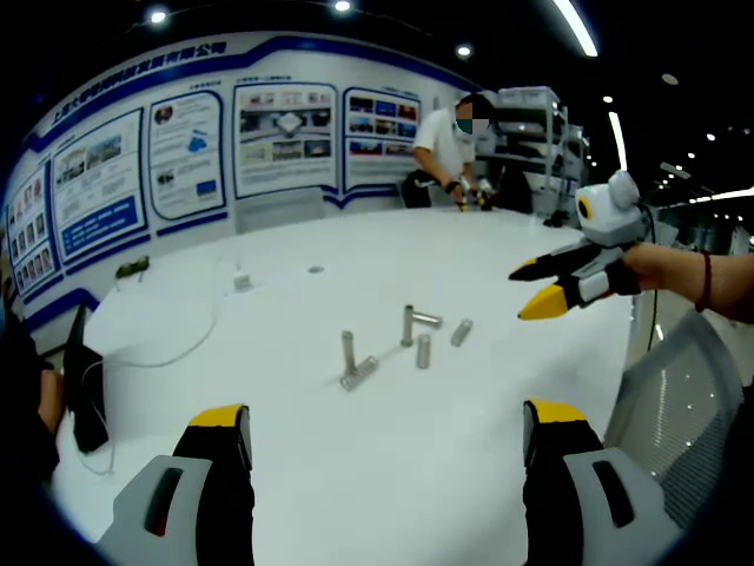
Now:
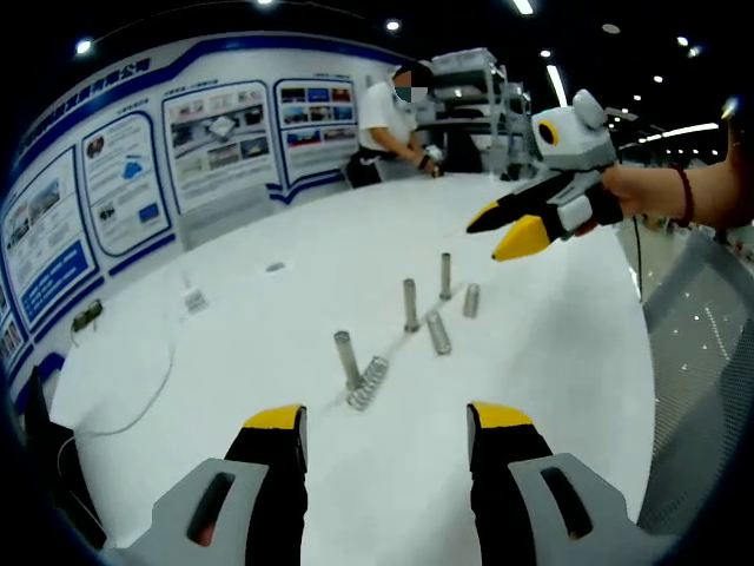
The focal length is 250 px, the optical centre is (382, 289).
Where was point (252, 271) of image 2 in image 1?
[296, 268]
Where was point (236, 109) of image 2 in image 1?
[305, 108]
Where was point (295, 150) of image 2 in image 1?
[355, 158]
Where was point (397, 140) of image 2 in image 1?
[447, 171]
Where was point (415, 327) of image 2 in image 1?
[409, 343]
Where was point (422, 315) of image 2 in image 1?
[416, 335]
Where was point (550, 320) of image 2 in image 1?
[525, 363]
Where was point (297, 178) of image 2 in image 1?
[353, 185]
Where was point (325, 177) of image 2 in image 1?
[381, 189]
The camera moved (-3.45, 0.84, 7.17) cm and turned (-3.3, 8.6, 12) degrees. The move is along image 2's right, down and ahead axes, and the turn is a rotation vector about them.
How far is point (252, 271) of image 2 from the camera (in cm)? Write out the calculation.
Match in image 1: (296, 268)
Lens distortion: too large to triangulate
Depth by eye ≈ 45.4 cm
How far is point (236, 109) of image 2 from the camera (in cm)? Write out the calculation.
Match in image 1: (305, 108)
Lens distortion: too large to triangulate
Depth by eye ≈ 140.9 cm
